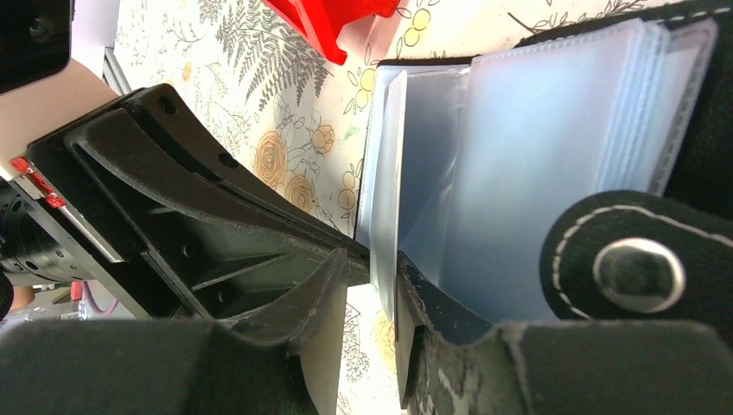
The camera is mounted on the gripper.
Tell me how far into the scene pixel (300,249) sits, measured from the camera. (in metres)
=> 0.159 metres
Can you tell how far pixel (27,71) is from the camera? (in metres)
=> 0.131 metres
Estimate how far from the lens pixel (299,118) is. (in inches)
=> 8.9 inches
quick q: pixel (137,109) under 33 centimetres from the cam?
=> yes
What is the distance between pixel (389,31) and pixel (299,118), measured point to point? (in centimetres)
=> 7.8 centimetres
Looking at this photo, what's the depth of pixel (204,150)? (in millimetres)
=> 161 millimetres
